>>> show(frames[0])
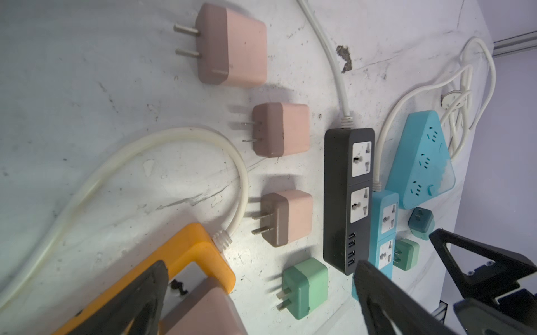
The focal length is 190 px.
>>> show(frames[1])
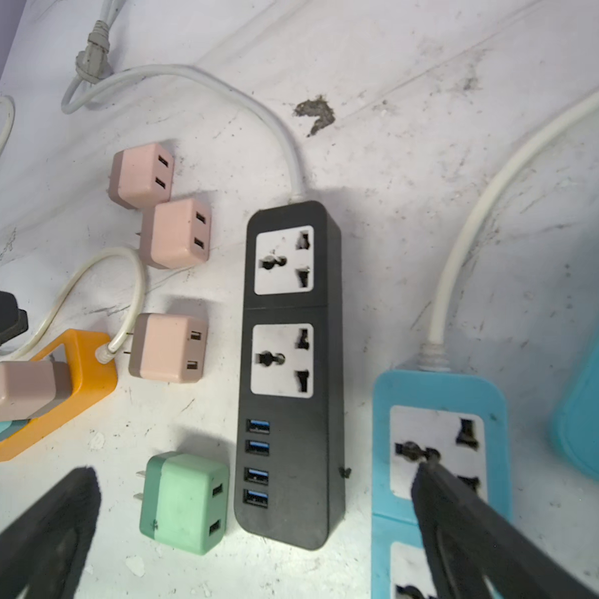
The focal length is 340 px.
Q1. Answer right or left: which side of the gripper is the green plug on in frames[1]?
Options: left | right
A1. left

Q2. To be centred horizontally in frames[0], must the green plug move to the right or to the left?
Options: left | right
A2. left

